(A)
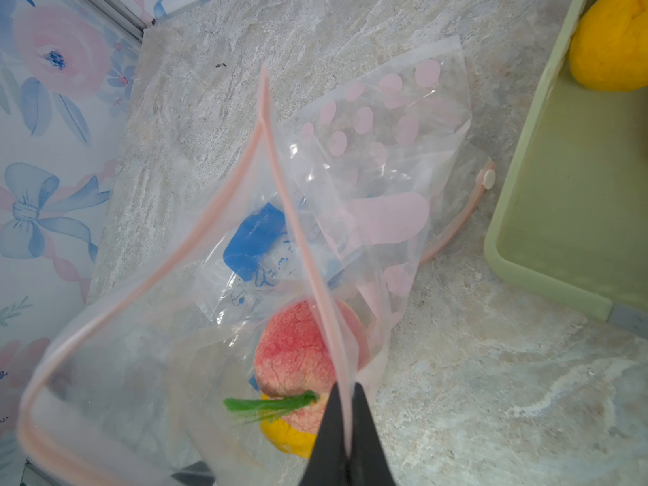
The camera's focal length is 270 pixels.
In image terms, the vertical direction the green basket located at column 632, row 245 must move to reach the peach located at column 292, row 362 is down.
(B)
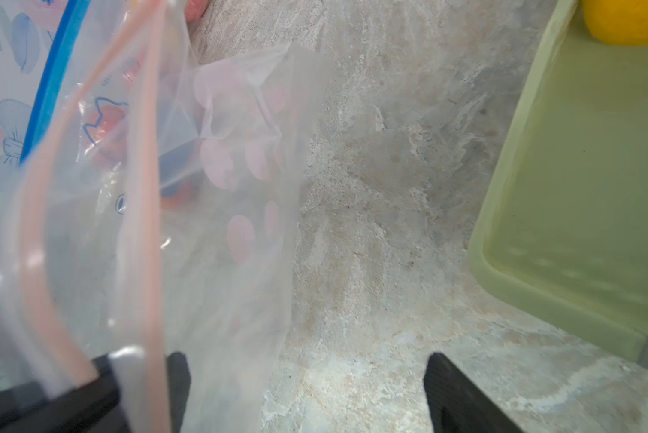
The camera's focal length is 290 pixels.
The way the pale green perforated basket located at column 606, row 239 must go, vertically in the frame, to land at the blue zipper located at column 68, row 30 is up.
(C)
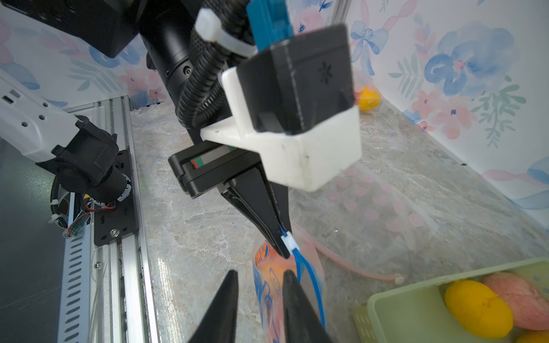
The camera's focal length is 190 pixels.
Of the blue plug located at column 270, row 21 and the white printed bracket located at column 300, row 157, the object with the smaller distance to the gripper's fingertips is the white printed bracket.
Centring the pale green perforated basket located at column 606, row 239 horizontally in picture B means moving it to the left.
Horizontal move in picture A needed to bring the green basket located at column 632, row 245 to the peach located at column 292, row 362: left.
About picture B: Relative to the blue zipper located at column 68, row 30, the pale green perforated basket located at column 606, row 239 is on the right in the image.
